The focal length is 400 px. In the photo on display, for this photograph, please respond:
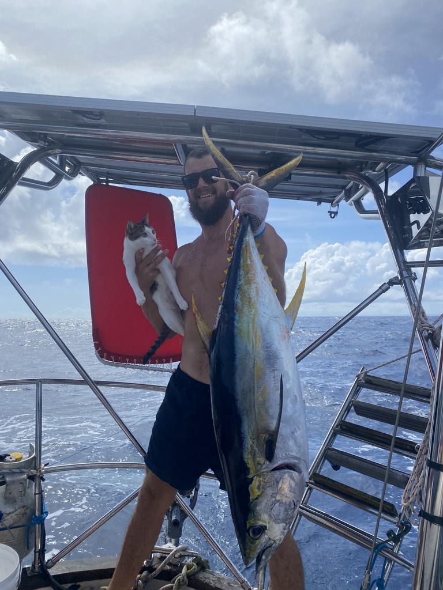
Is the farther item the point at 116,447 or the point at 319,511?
the point at 116,447

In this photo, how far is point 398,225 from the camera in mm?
1589

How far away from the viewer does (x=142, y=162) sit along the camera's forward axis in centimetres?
194

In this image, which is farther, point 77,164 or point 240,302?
point 77,164

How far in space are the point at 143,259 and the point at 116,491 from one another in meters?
4.24

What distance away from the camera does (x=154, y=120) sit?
1519 mm

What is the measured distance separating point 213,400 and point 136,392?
9.59 metres

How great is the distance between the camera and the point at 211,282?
71.8 inches

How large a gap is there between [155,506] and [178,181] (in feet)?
5.70

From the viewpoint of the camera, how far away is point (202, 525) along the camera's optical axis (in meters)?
1.86

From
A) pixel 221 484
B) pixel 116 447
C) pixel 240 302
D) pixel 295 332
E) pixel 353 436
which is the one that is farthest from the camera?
pixel 295 332

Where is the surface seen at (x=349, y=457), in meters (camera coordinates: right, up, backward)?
(0.66, -0.84, -2.09)

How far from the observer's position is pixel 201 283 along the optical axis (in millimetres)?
1861

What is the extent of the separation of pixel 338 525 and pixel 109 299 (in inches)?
67.1

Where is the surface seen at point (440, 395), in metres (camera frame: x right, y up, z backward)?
(0.42, -0.19, -0.77)

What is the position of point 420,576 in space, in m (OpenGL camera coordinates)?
(0.37, -0.52, -0.74)

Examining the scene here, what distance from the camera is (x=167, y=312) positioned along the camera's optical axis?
1900mm

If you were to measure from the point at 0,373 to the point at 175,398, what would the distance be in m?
13.4

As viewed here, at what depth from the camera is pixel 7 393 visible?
9812 mm

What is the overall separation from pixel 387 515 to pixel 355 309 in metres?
0.86

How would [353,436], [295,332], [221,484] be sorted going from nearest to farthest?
1. [221,484]
2. [353,436]
3. [295,332]

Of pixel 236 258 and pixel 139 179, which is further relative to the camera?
pixel 139 179

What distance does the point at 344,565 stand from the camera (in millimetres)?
3602
